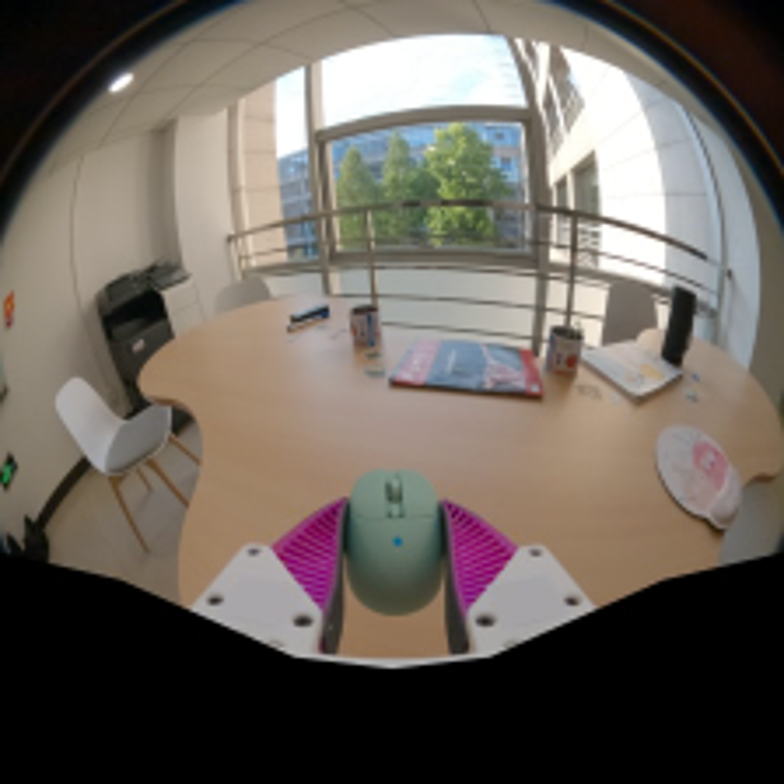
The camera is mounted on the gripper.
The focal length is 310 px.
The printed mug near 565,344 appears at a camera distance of 495 mm.
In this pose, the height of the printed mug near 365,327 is 83 mm.
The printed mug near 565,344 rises 86 mm from the tabletop.
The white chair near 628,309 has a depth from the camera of 1077 mm.
